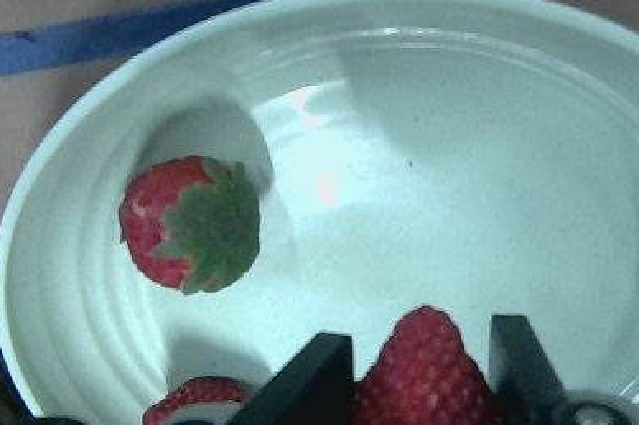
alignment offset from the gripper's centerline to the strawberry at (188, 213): 4.8 centimetres left, 2.8 centimetres up
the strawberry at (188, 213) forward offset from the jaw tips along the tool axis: 0.9 centimetres
